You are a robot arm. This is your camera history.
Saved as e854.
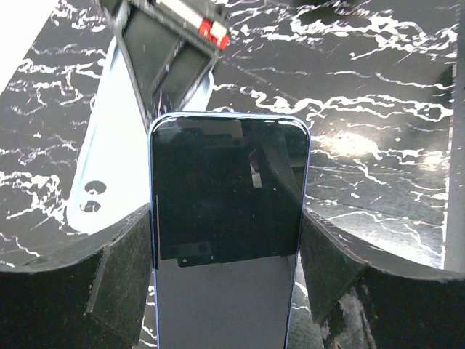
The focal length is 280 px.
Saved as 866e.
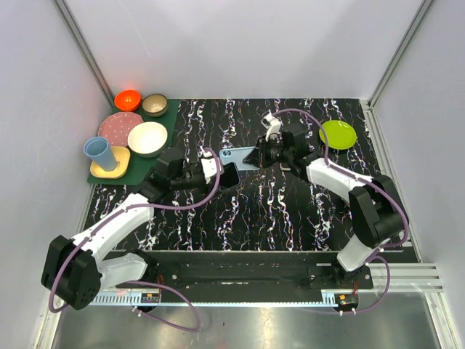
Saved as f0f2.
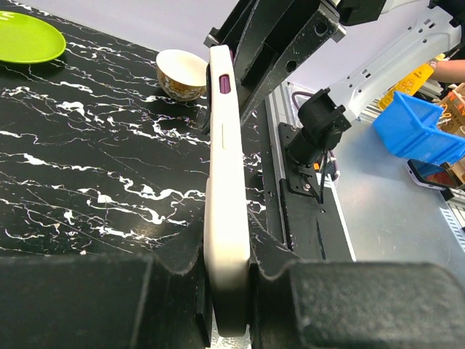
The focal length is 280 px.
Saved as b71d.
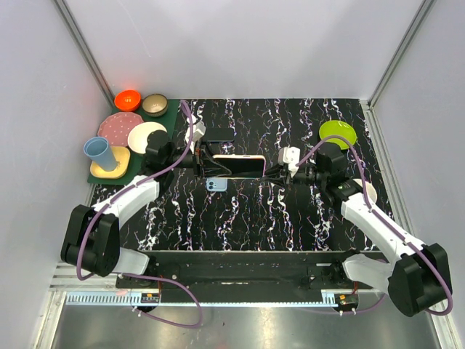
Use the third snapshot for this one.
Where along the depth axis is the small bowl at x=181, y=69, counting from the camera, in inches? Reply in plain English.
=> About 23.0 inches from the camera.
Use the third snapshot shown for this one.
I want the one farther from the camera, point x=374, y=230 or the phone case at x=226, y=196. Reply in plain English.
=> Farther: point x=374, y=230
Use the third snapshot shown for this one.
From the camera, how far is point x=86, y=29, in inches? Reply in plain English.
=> 24.1 inches, roughly.
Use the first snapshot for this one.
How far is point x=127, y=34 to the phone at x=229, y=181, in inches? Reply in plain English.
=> Straight line: 4.9 inches.
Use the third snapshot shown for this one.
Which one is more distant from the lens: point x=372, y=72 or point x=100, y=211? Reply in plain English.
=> My answer is point x=372, y=72.
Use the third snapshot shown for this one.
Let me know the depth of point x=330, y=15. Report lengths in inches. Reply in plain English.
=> Estimated at 7.8 inches.
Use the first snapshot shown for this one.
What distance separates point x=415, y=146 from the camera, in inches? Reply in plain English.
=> Close to 12.7 inches.
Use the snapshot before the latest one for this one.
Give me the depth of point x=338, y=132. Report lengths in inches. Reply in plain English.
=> Somewhere near 19.6 inches.
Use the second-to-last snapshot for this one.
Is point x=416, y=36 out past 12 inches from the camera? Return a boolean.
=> true
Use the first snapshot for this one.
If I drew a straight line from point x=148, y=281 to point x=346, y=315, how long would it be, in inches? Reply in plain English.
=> The distance is about 3.2 inches.
